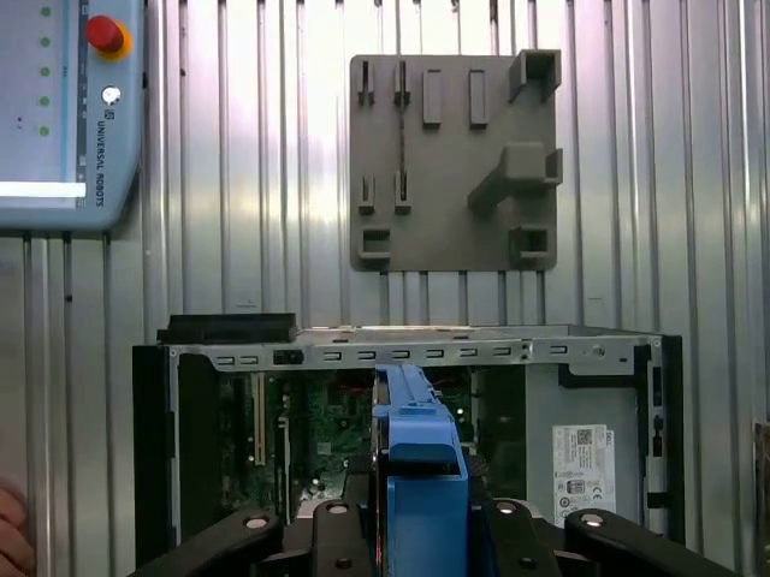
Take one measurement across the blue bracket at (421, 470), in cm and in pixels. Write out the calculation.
Actual size ~ 2.0 cm
Opposite edges: (389, 474), (464, 467)
Size in pixels = sqrt((464 - 389)**2 + (474 - 467)**2) = 75 px
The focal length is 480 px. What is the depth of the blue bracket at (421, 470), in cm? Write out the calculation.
Depth = focal length * actual size / size in pixels = 480 * 2.0 / 75 = 12.8 cm
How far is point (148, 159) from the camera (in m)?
0.483
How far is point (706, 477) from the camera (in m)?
0.488
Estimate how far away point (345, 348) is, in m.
0.308
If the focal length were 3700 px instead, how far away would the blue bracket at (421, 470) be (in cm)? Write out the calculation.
Depth = focal length * actual size / size in pixels = 3700 * 2.0 / 75 = 98.7 cm
